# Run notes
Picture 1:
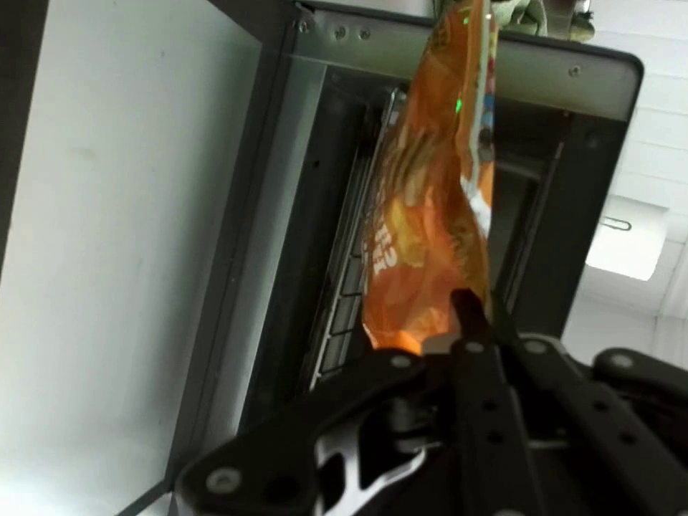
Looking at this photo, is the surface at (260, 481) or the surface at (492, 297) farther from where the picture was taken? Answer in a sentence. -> When the surface at (260, 481) and the surface at (492, 297) are compared by camera distance, the farther is the surface at (492, 297).
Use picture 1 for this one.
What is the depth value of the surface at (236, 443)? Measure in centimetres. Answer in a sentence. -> The distance between the camera and the surface at (236, 443) comes out to 10 centimeters.
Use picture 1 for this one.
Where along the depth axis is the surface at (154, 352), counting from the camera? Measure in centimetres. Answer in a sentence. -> The image puts the surface at (154, 352) at a depth of 26 centimeters.
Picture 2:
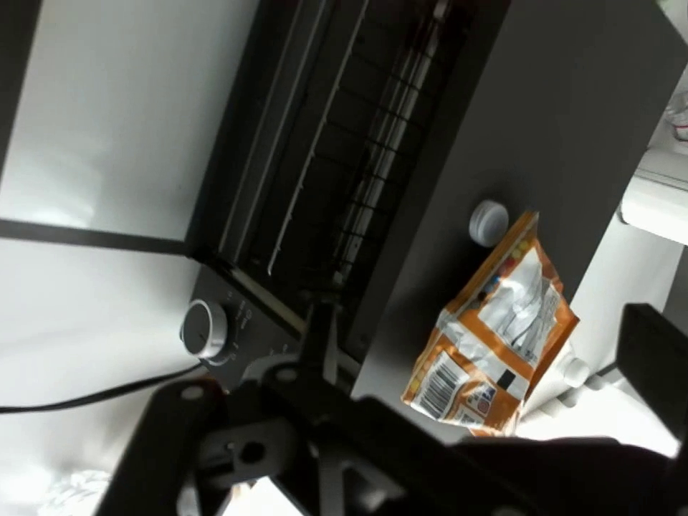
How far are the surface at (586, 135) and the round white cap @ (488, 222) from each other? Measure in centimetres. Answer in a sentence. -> Taking depth into account, the surface at (586, 135) and the round white cap @ (488, 222) are 10 centimeters apart.
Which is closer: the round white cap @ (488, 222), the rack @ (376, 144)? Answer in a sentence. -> Between the round white cap @ (488, 222) and the rack @ (376, 144), the one more in the foreground is the round white cap.
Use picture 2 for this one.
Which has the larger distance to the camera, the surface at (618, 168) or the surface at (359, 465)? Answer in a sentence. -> Comparing the surface at (359, 465) and the surface at (618, 168), the more distant object is the surface at (618, 168).
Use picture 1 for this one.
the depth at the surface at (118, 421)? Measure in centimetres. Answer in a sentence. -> From the lens, the surface at (118, 421) is about 25 centimeters away.
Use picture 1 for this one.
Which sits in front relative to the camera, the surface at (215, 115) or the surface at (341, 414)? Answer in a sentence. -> Depth-wise, of the surface at (215, 115) and the surface at (341, 414), the nearer is the surface at (341, 414).
